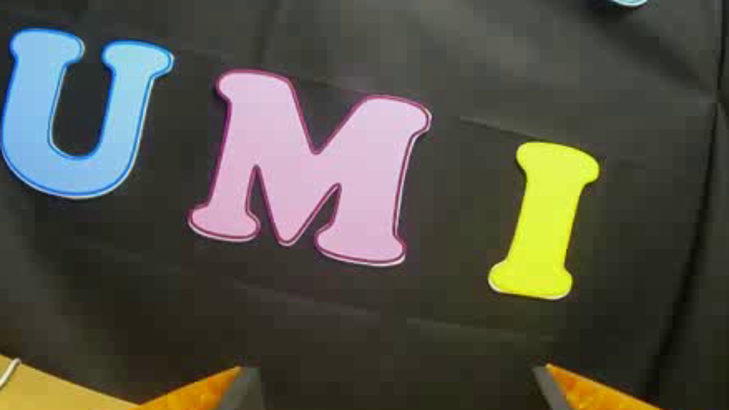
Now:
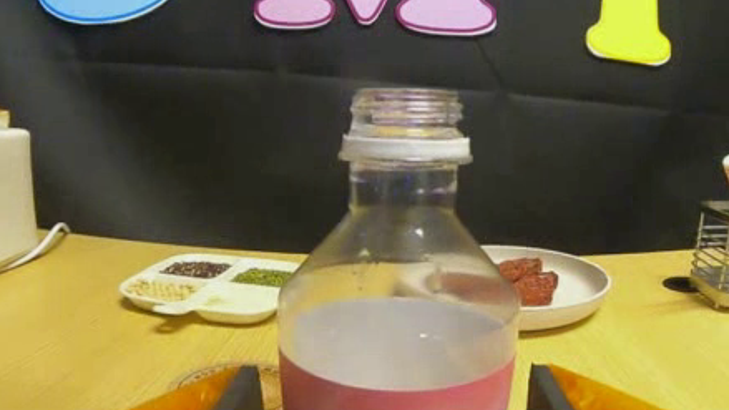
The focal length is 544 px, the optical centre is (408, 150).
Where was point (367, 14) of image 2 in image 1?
[288, 236]
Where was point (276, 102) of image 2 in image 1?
[199, 298]
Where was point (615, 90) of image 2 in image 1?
[508, 318]
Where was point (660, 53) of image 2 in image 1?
[559, 289]
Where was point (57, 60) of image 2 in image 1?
[16, 213]
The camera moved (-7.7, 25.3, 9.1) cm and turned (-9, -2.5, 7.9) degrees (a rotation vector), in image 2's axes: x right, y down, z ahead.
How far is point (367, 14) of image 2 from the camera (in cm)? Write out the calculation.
Match in image 1: (288, 236)
Lens distortion: too large to triangulate
Depth ≈ 73.1 cm
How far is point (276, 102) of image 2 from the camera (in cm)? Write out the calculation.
Match in image 1: (199, 298)
Lens distortion: too large to triangulate
Depth ≈ 72.9 cm
